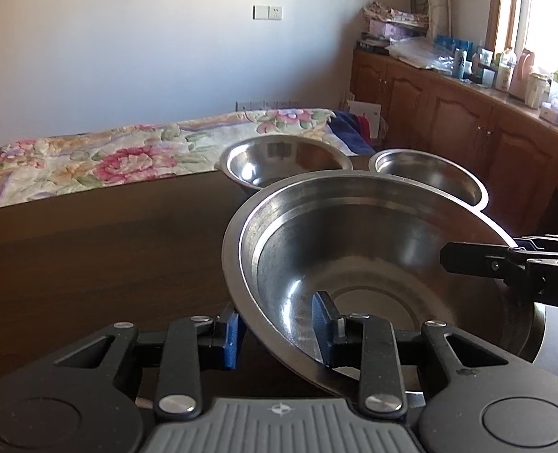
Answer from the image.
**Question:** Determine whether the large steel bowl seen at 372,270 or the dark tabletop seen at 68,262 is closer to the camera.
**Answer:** large steel bowl

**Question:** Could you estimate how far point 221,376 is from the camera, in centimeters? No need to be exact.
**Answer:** 20

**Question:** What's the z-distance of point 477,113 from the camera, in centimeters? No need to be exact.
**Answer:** 126

